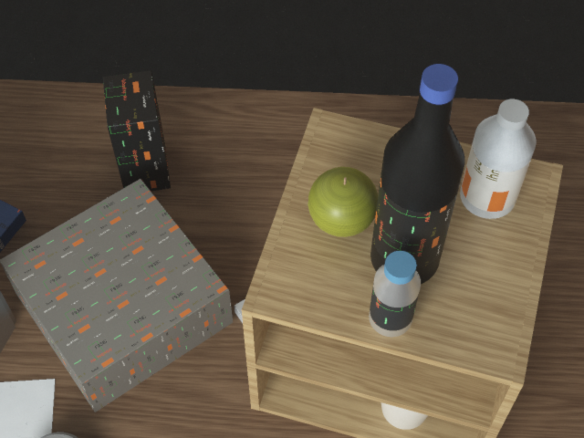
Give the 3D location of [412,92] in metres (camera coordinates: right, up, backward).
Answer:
(0.321, 0.335, -2.612)

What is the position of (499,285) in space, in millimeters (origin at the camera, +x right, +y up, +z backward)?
(224, -71, -1060)

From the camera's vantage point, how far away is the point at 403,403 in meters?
1.13

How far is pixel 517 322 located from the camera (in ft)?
3.40

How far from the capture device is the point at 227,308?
4.300 feet

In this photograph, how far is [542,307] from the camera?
1366 millimetres

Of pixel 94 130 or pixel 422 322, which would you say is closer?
pixel 422 322

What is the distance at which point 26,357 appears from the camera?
1.33 metres

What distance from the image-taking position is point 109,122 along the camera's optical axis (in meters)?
1.33

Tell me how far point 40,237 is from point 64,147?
24.0cm

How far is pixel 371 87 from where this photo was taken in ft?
8.60

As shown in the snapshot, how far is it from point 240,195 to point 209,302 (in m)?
0.25

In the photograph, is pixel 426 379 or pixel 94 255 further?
pixel 94 255

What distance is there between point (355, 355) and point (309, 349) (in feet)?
0.18

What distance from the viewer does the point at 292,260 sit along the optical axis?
1076 millimetres

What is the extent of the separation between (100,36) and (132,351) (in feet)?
5.46

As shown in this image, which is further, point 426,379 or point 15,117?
point 15,117
